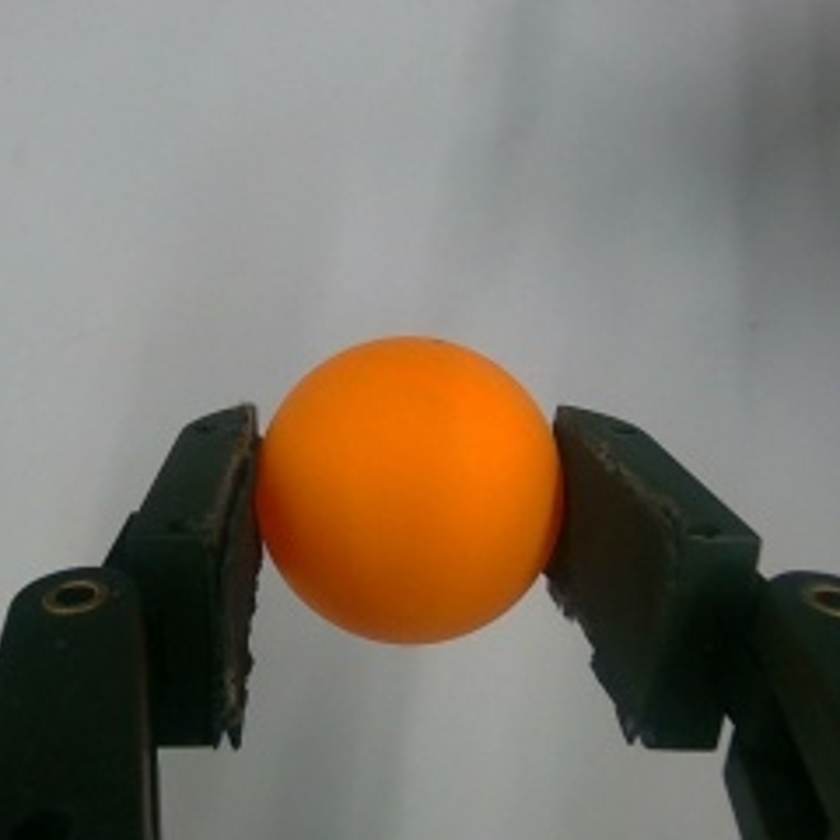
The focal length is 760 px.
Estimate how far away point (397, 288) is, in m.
0.257
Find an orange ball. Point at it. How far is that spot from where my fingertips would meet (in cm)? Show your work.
Where the fingertips would meet: at (404, 470), depth ≈ 11.4 cm
Orange ball: at (407, 467), depth ≈ 7.5 cm
Ahead = object depth - fingertip depth = 7.5 - 11.4 = -3.9 cm
Right of the fingertips ≈ -0.3 cm
Down from the fingertips ≈ -0.3 cm
Distance = √(ahead² + right² + down²) = √((-3.9)² + (-0.3)² + (-0.3)²) = 3.9 cm
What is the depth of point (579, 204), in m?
0.257
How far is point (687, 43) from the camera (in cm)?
27.5
